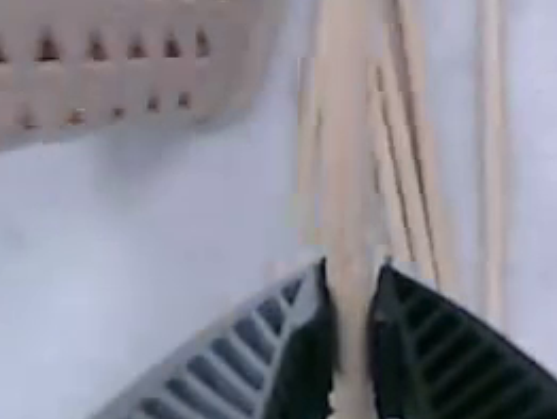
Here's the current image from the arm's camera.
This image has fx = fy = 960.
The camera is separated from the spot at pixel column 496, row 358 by 0.109 m.
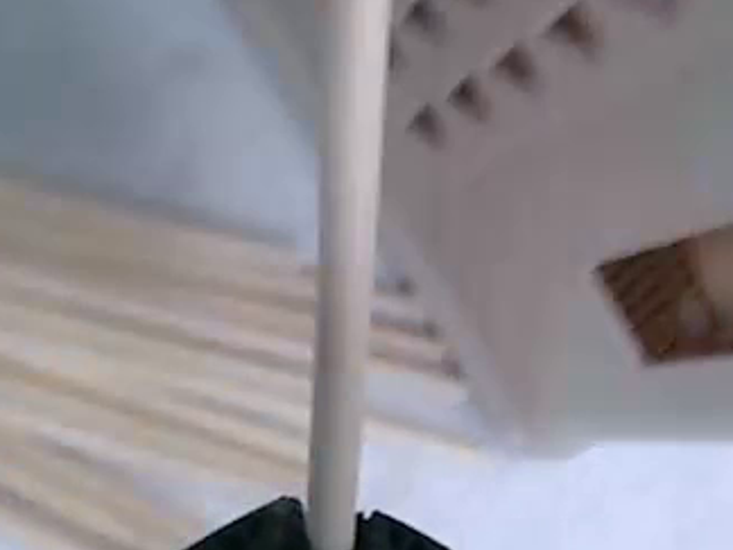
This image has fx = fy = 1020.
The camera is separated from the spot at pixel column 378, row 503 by 0.234 m.
